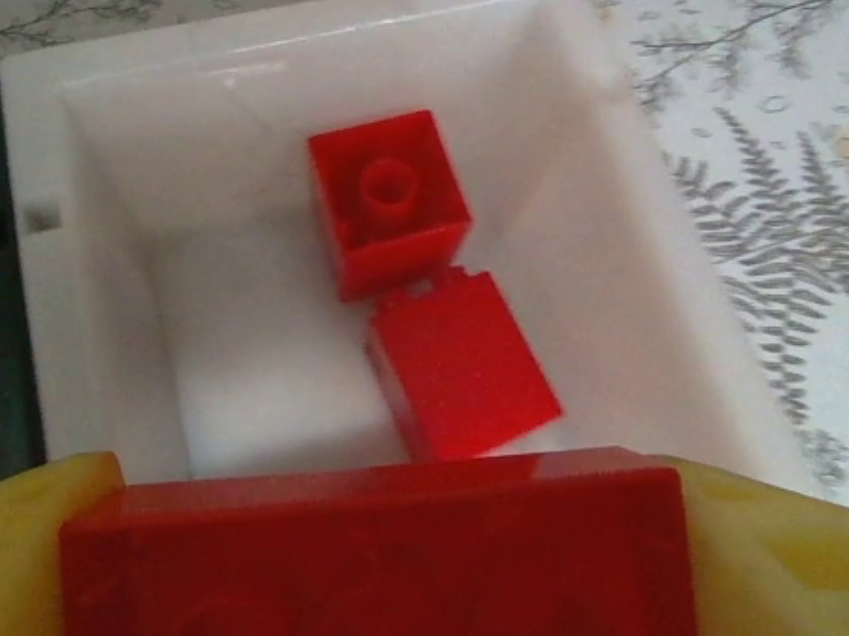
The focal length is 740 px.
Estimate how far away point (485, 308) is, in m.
0.175
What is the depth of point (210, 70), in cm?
14.7
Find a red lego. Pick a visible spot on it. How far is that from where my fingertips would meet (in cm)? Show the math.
Where the fingertips would meet: pixel (382, 496), depth ~ 9.4 cm
Red lego: pixel (383, 569), depth ~ 6.4 cm
Ahead = object depth - fingertip depth = 6.4 - 9.4 = -3.0 cm
Right of the fingertips ~ 0.0 cm
Down from the fingertips ~ -0.4 cm
Straight-line distance = sqrt(ahead**2 + right**2 + down**2) = sqrt((-3.0)**2 + 0.0**2 + (-0.4)**2) = 3.0 cm
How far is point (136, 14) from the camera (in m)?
0.240
